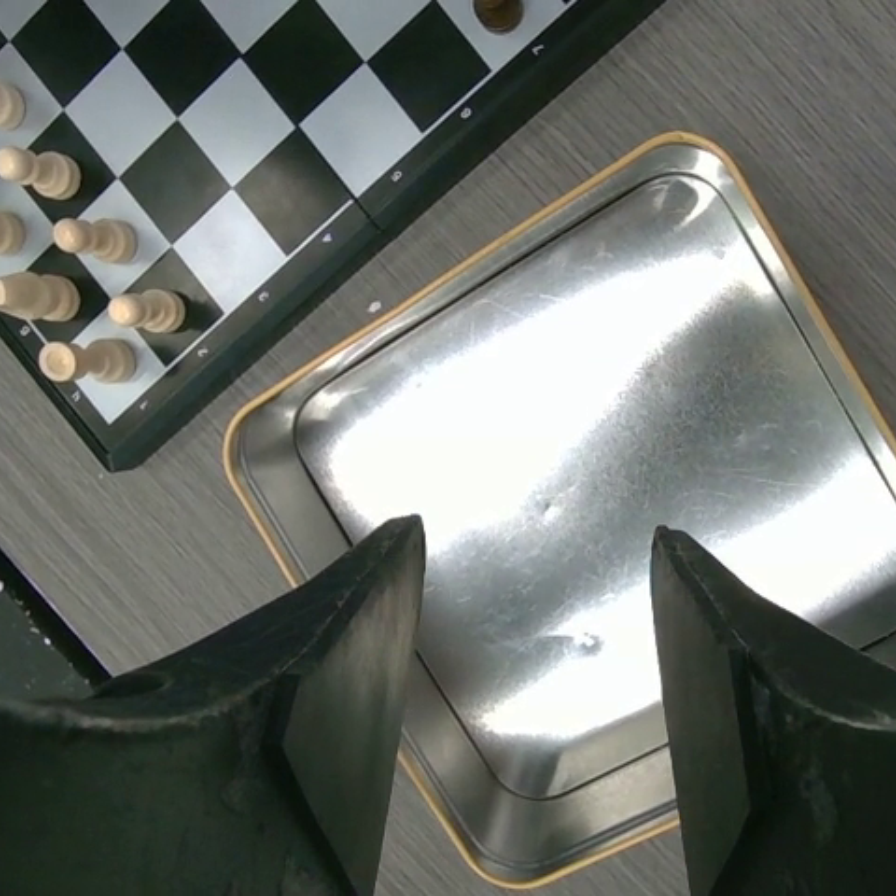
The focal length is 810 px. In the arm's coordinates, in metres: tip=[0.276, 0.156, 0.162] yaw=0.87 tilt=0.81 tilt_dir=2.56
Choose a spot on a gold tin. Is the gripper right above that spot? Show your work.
Gold tin: pixel (592, 392)
Going straight down, the gripper lands at: (588, 463)
Offset right in the image ≈ 0.002 m
Offset up in the image ≈ 0.026 m
Image right, in the arm's axes = (cos(yaw), sin(yaw)) = (cos(0.87), sin(0.87)) = (0.645, 0.764)
Image up, in the arm's axes = (-sin(yaw), cos(yaw)) = (-0.764, 0.645)
Move = offset right · image right + offset up · image up = 0.002 · (0.645, 0.764) + 0.026 · (-0.764, 0.645) = (-0.019, 0.018) m
Target = tip + move = (0.276, 0.156) + (-0.019, 0.018) = (0.257, 0.174) m
Distance to move = √((-0.019)² + 0.018²) = 0.026 m
Lined up (within 0.02 m)? 0.026 ≥ 0.02, so no
